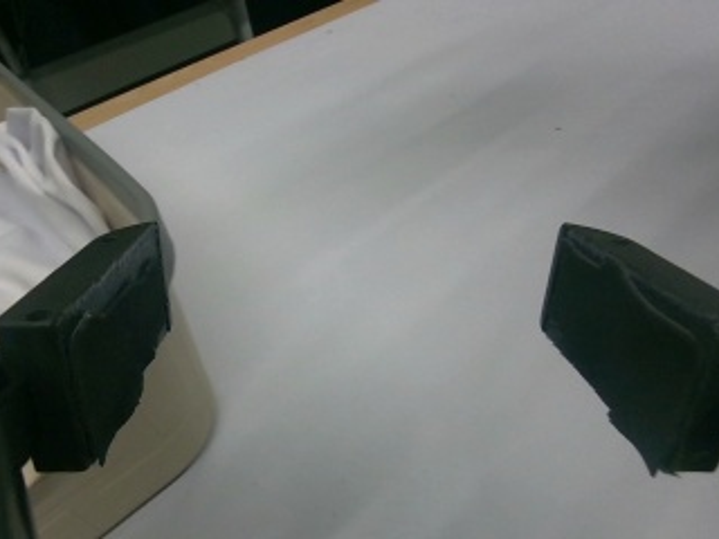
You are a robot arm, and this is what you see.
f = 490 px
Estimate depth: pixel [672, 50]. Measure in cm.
About 36.9 cm
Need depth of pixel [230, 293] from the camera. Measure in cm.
About 23.0 cm
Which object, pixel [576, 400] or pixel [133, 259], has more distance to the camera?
Pixel [576, 400]
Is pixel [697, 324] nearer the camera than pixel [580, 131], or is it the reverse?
Pixel [697, 324]
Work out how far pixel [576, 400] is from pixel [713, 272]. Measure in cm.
About 9.1 cm
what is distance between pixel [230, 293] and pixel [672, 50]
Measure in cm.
About 36.3 cm
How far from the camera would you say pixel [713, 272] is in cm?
About 21.2 cm
